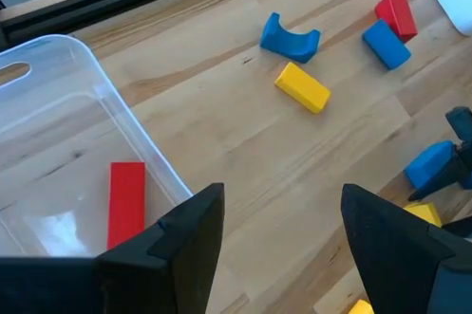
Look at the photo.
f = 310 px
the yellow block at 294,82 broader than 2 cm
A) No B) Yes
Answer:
B
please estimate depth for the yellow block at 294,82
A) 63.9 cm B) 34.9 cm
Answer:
B
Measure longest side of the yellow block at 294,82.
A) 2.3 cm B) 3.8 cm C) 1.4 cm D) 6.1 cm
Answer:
D
